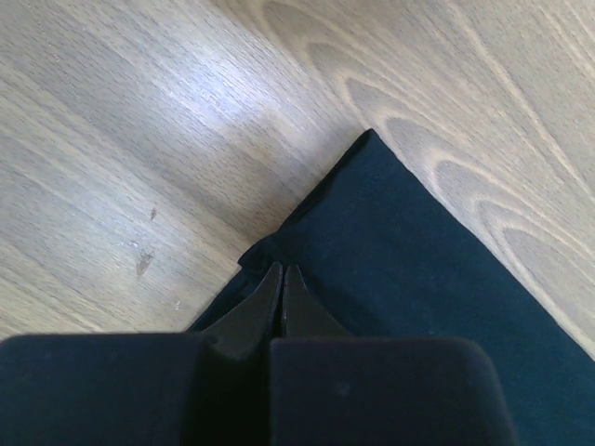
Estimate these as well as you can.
**Depth check: which is nearer the camera, the spot at pixel (458, 110) or the spot at pixel (30, 124)?**
The spot at pixel (30, 124).

**What distance separates the spot at pixel (324, 234) from the camera?**
183 millimetres.

**What's the camera depth reading for the spot at pixel (377, 101)?**
176 millimetres.

**What is the true 3D distance from the spot at pixel (324, 234) to the spot at pixel (363, 163)?**
40 millimetres.

**Say the depth of the spot at pixel (363, 163).**
180 millimetres.

